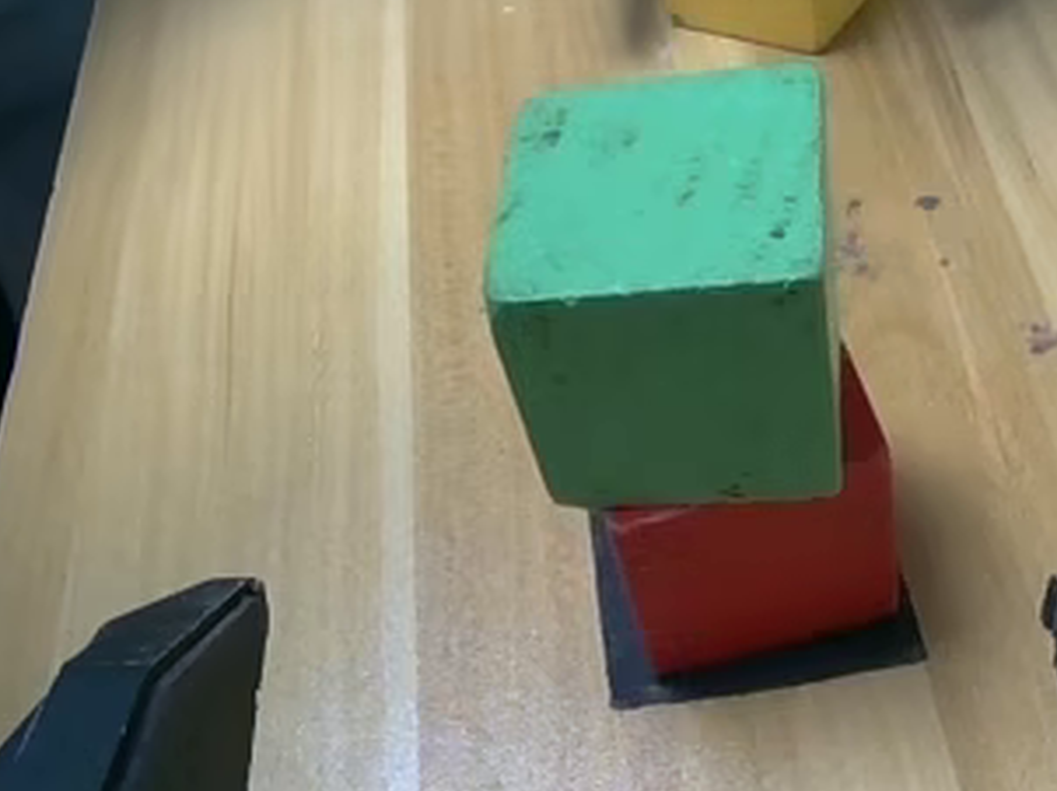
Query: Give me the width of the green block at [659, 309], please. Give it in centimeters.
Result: 4.0
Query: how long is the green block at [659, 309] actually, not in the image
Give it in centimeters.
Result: 5.6
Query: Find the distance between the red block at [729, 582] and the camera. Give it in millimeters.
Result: 206
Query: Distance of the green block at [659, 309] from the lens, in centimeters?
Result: 16.5
